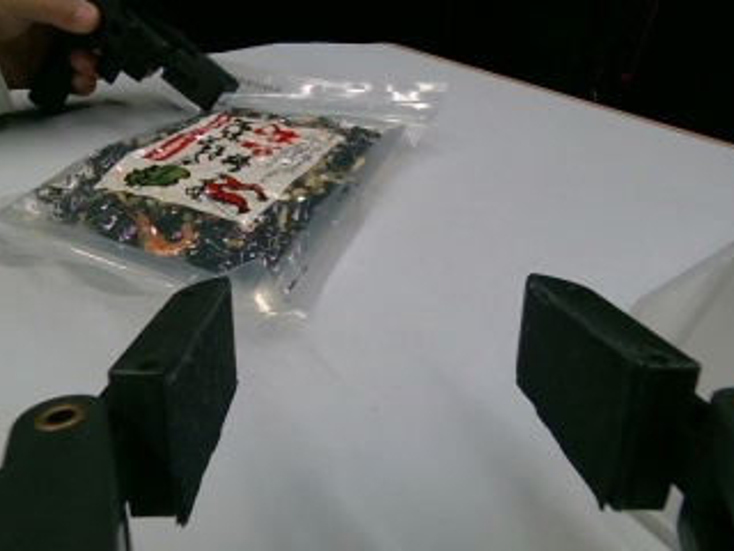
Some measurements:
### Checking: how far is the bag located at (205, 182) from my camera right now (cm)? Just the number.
26

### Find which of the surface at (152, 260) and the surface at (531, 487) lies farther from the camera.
surface at (152, 260)

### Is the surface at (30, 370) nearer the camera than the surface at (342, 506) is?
No

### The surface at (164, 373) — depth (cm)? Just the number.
7

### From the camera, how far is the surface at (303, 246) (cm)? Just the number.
23

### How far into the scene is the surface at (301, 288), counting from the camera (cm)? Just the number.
22

